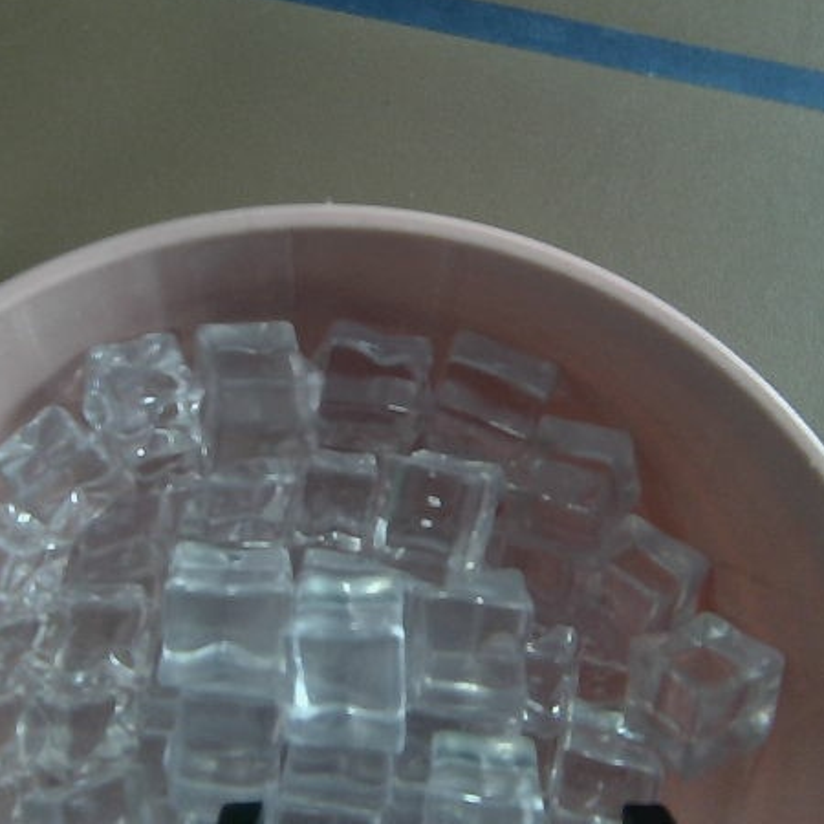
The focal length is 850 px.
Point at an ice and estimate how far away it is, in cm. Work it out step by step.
Position in the image: (705, 682)
Opposite edges: (629, 723), (782, 657)
Span in pixels = sqrt((782 - 629)^2 + (723 - 657)^2) = 167 px
True span ≈ 3.4 cm
Depth = focal length * true span / span in pixels = 850 * 3.4 / 167 = 17.3 cm
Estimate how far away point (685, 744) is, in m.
0.172
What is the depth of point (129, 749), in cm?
17.5
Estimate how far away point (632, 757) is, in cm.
17.6
